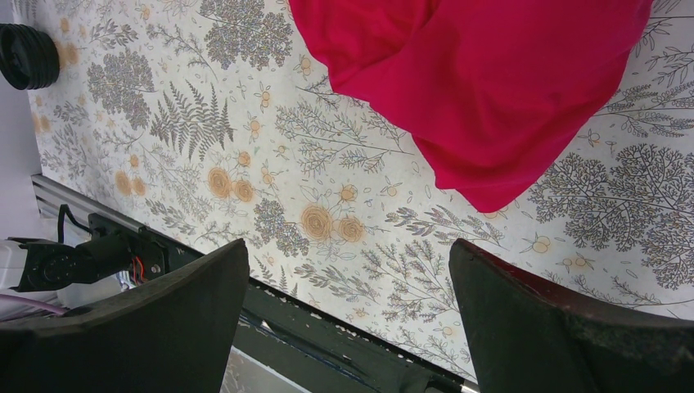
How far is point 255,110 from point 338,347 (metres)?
0.290 m
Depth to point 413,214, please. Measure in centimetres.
33.3 cm
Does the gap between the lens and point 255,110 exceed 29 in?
no
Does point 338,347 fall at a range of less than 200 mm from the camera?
no
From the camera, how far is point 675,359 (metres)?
0.048 m
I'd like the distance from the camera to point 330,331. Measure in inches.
16.6 in
